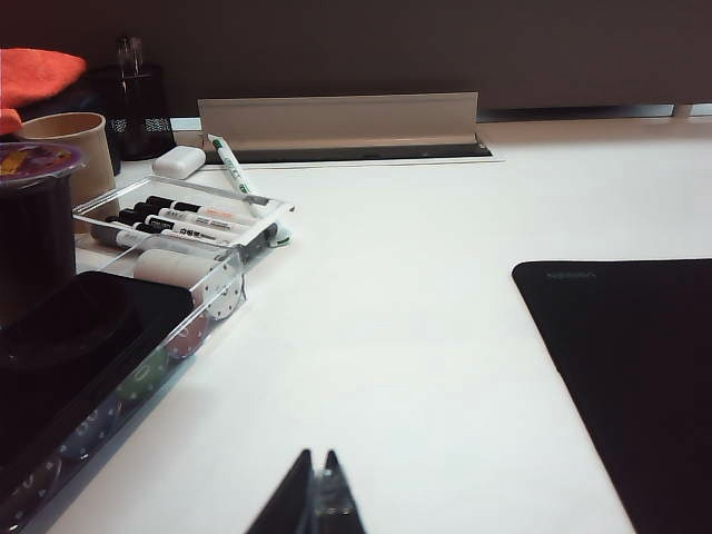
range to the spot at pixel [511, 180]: 0.557 meters
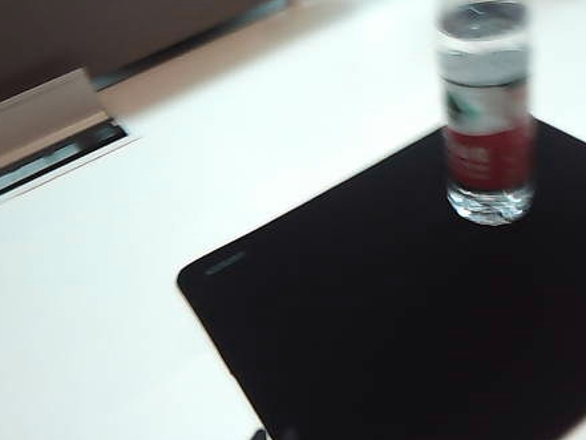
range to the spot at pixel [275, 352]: 0.425 meters
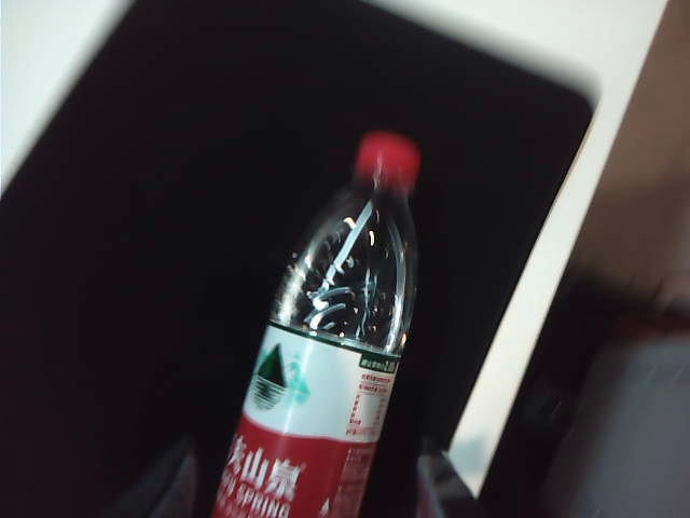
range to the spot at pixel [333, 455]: 0.200 meters
